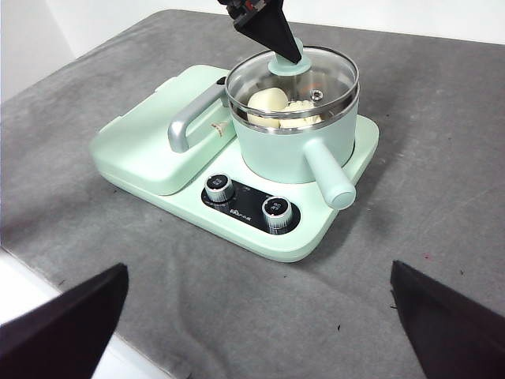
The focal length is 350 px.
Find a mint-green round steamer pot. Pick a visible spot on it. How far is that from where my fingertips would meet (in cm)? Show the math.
Where the fingertips would meet: pixel (261, 273), depth ~ 12.3 cm
Mint-green round steamer pot: pixel (308, 153), depth ~ 38.9 cm
Ahead = object depth - fingertip depth = 38.9 - 12.3 = 26.6 cm
Right of the fingertips ~ 5.3 cm
Down from the fingertips ~ -6.8 cm
Total distance = sqrt(ahead**2 + right**2 + down**2) = sqrt(26.6**2 + 5.3**2 + (-6.8)**2) = 28.0 cm
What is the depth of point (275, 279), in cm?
41.4
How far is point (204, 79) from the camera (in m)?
0.577
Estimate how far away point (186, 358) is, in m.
0.368
